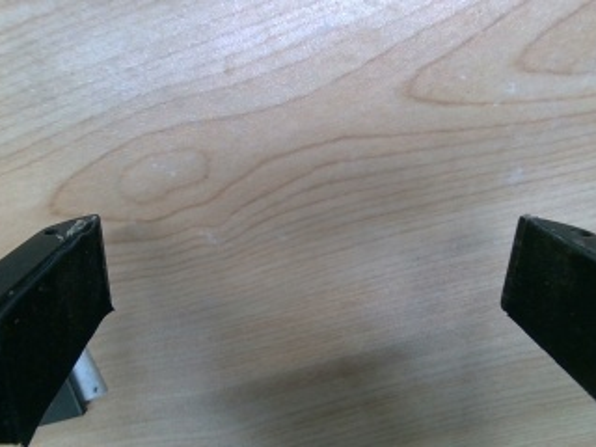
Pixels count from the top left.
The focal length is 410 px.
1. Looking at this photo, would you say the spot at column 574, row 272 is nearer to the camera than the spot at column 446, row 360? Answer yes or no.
Yes
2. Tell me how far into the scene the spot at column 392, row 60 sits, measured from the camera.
The distance from the camera to the spot at column 392, row 60 is 4.0in.
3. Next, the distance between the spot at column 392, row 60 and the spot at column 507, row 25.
The straight-line distance between the spot at column 392, row 60 and the spot at column 507, row 25 is 1.1in.
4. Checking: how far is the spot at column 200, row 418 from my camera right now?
In this image, the depth of the spot at column 200, row 418 is roughly 4.6in.
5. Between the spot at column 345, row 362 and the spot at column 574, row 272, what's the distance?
The vector from the spot at column 345, row 362 to the spot at column 574, row 272 has a length of 2.5in.
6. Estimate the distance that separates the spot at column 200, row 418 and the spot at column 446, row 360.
Taking depth into account, the spot at column 200, row 418 and the spot at column 446, row 360 are 2.9in apart.
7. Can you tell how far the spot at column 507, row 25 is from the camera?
The depth of the spot at column 507, row 25 is 4.0in.
